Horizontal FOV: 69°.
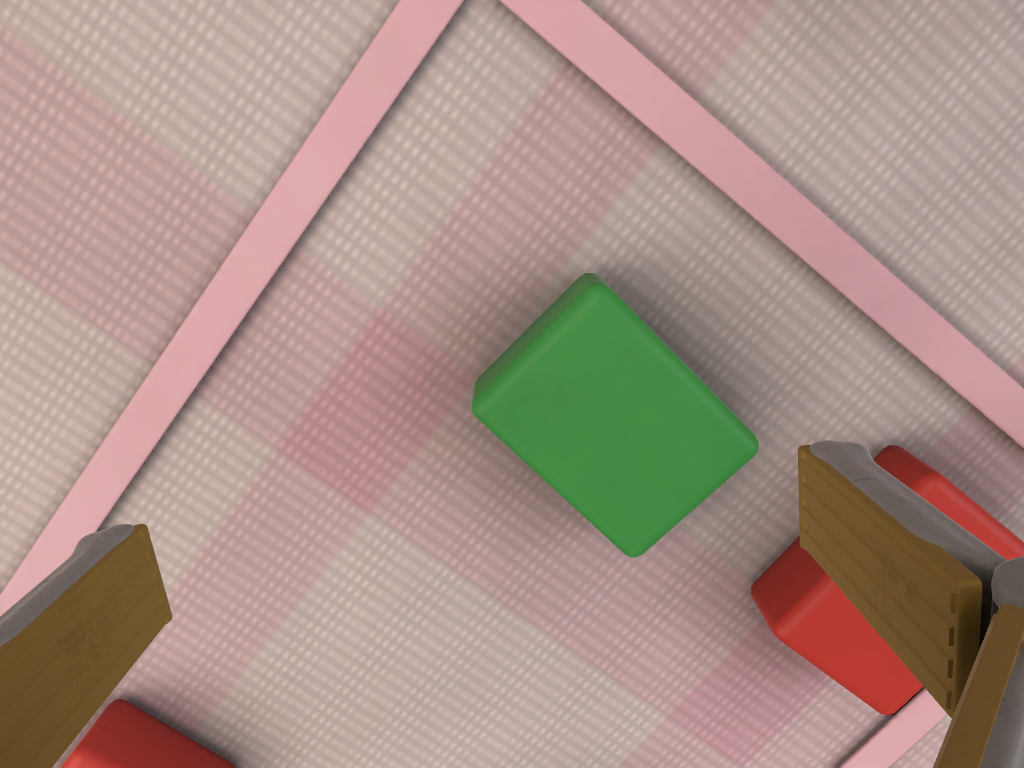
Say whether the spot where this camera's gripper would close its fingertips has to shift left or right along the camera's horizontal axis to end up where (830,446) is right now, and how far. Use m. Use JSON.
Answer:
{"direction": "right", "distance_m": 0.075}

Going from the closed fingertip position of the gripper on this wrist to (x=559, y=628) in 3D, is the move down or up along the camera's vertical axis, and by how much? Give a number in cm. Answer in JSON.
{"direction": "down", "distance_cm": 6.4}

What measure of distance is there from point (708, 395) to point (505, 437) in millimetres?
66

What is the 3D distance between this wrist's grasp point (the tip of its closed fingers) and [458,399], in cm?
10.8

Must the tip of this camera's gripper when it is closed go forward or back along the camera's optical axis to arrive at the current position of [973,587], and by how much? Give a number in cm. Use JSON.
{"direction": "back", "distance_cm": 6.1}

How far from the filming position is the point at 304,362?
0.269 meters

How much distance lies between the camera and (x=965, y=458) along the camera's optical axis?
281mm

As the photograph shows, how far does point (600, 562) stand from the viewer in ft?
0.956

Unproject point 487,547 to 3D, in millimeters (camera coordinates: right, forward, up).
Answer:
(-9, 289, -63)

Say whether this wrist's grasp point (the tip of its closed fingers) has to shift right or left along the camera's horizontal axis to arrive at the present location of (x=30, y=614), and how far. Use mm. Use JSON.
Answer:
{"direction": "left", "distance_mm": 77}

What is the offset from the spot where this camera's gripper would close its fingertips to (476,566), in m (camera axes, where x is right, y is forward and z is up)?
(-0.006, 0.122, -0.038)

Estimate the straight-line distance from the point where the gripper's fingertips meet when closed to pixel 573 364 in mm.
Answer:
82

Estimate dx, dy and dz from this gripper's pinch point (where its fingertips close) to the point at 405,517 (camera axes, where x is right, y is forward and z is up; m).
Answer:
(-0.033, 0.117, -0.018)

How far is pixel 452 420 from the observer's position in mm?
275

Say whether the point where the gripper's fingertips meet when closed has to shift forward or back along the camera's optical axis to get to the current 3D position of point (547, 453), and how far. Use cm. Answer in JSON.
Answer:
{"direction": "forward", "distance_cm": 7.4}

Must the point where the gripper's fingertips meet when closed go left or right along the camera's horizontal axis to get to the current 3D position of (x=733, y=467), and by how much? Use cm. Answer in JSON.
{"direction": "right", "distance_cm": 8.1}

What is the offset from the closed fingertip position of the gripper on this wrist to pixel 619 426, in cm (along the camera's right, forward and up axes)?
(4.3, 7.1, 2.0)

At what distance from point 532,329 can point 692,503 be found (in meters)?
0.079

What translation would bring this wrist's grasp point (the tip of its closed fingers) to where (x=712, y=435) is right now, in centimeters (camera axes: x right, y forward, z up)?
(7.3, 7.2, 1.7)

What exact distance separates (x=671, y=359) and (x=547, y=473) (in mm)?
54
